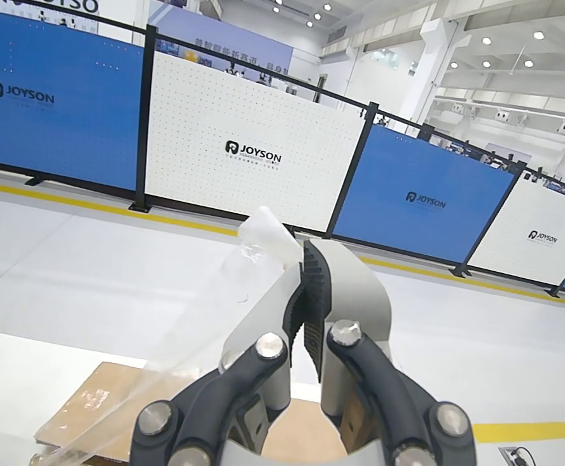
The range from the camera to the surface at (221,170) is 227.2 centimeters.
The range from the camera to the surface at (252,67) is 207.6 centimeters.
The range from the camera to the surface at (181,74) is 201.3 centimeters.
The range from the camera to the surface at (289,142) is 221.1 centimeters.
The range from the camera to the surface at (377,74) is 868.2 centimeters.
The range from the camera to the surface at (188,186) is 230.4 centimeters.
